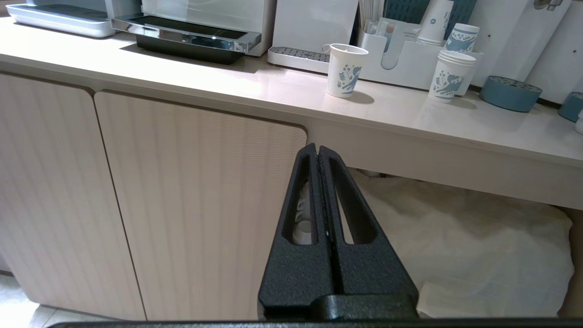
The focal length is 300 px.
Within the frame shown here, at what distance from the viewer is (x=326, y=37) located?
2.452ft

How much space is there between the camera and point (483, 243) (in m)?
0.779

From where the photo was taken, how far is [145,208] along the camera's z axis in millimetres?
699

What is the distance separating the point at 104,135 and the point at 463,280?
3.103 ft

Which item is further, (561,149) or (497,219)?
(497,219)

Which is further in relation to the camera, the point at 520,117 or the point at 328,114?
the point at 520,117

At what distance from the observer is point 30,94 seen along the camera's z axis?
1.866 ft

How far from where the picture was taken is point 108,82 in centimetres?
54.6

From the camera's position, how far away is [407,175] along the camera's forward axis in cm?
58.2

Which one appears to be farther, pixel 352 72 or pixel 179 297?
pixel 179 297

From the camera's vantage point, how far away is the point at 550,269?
79.6 cm

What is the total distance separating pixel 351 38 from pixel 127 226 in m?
0.733

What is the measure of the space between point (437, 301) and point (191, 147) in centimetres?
74.8

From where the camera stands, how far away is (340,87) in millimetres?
581

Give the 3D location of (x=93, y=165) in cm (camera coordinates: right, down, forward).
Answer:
(-42.8, -0.3, 64.6)

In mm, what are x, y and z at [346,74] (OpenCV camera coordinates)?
(104, -175, 562)

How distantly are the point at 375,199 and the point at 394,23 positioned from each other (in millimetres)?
443

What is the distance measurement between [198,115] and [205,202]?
20.9cm

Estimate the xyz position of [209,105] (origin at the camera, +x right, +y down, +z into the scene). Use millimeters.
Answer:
(-149, -114, 547)

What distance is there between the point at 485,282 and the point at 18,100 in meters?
1.156

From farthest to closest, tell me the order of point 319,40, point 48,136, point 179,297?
1. point 179,297
2. point 319,40
3. point 48,136

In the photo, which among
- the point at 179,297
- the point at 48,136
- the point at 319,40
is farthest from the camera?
the point at 179,297

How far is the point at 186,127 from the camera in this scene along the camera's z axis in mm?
566
